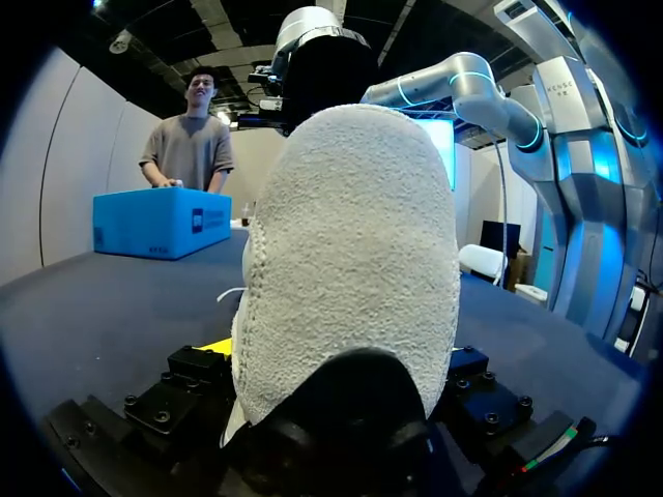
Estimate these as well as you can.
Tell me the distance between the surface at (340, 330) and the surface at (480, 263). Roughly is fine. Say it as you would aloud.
One hundred thirty-five centimetres.
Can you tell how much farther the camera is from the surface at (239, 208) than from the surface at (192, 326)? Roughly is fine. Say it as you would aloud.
Two hundred twenty-three centimetres.
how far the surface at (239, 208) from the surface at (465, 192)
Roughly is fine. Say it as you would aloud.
Two hundred sixty-seven centimetres.
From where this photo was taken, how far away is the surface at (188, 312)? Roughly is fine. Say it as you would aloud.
Eighteen centimetres.
